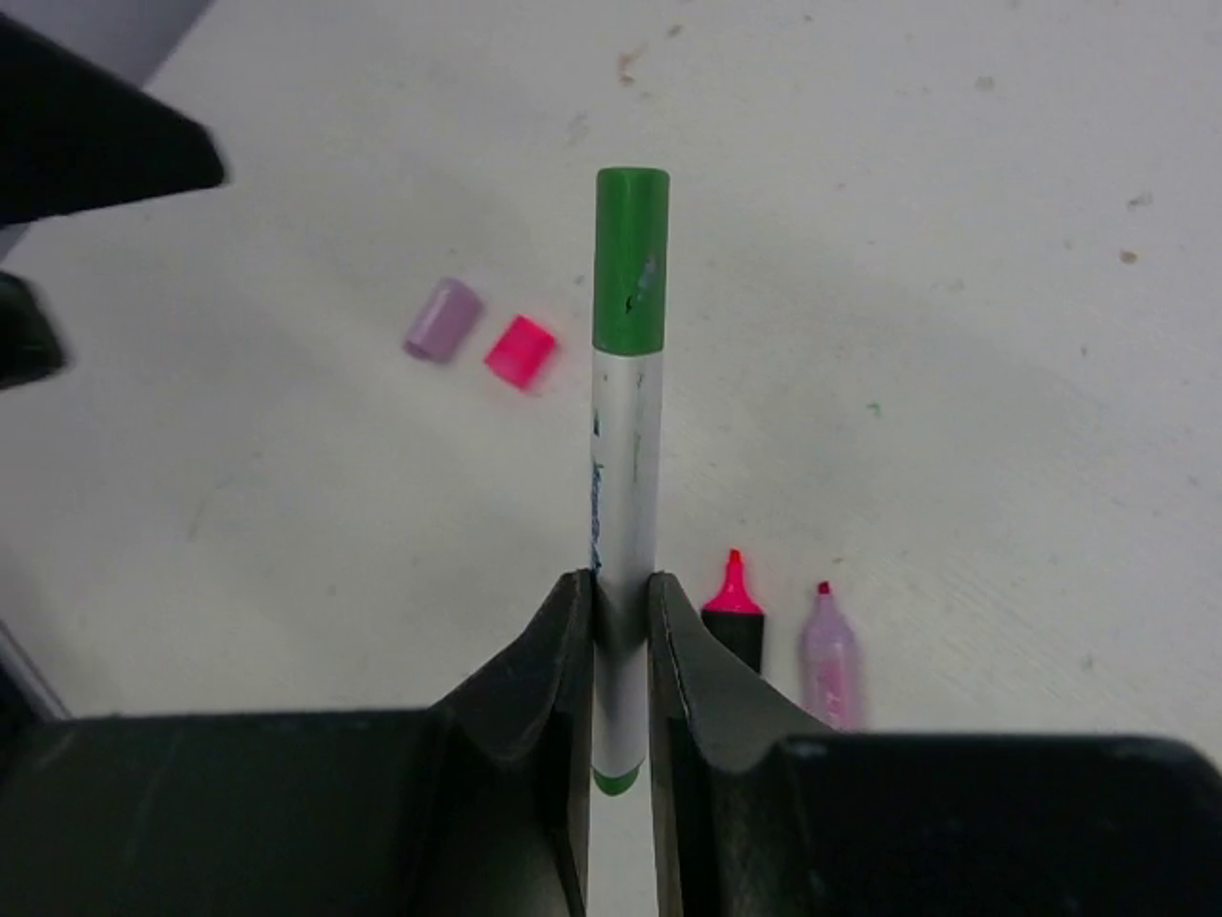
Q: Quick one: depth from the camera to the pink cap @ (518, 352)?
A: About 0.369 m from the camera.
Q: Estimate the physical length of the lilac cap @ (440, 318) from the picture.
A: 0.044 m or so.
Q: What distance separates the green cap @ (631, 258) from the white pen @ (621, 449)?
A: Just about 0.032 m.
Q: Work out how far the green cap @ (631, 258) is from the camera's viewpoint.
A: Close to 0.121 m.
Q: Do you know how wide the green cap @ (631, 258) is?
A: My estimate is 0.012 m.
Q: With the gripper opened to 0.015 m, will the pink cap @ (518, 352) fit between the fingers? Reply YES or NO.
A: NO
